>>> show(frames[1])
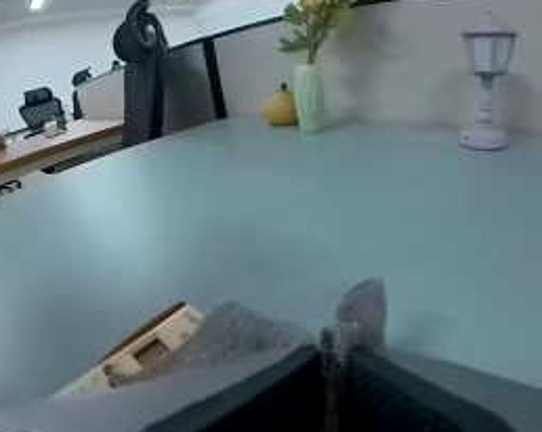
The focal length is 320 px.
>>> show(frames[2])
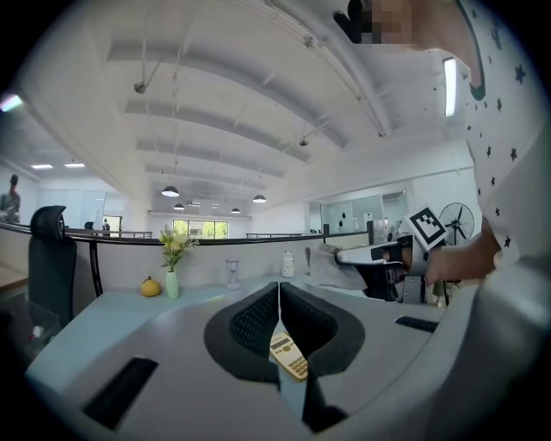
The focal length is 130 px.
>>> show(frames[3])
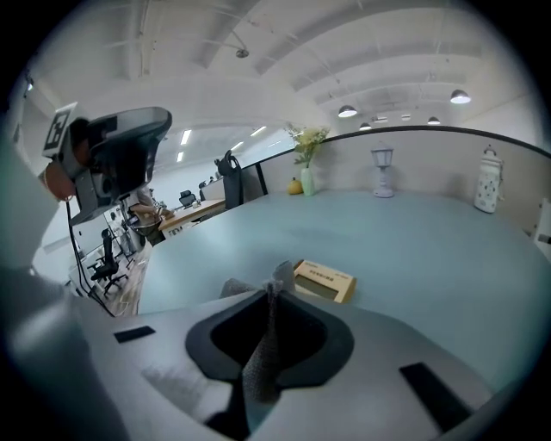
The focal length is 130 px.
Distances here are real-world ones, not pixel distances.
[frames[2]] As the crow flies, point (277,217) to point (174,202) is 478.2 cm.
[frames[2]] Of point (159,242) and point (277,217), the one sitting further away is point (277,217).
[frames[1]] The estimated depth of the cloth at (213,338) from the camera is 15.5 cm.
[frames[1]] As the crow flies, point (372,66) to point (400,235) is 45.6 cm.
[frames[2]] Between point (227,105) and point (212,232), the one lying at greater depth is point (212,232).
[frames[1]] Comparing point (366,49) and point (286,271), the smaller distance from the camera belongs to point (286,271).
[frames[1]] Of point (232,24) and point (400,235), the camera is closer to point (400,235).
